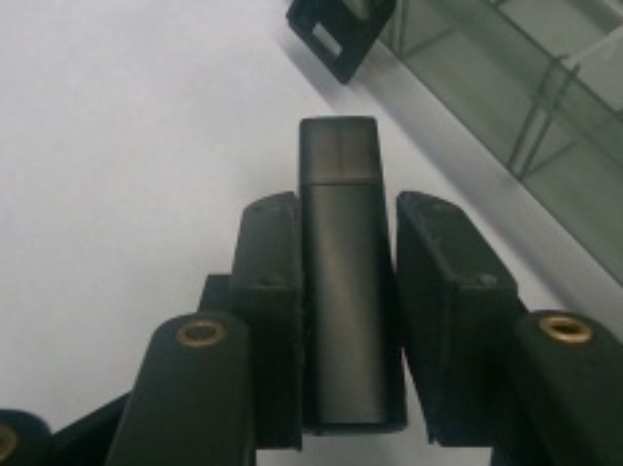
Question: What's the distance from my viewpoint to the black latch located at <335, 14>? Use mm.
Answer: I'd estimate 154 mm.

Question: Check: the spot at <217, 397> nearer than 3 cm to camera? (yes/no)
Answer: No.

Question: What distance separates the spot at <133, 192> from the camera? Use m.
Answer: 0.154 m, roughly.

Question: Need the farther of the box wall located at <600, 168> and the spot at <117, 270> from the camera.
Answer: The spot at <117, 270>.

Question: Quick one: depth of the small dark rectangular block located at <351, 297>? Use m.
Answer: Estimated at 0.102 m.

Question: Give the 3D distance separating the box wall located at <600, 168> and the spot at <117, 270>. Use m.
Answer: Close to 0.110 m.

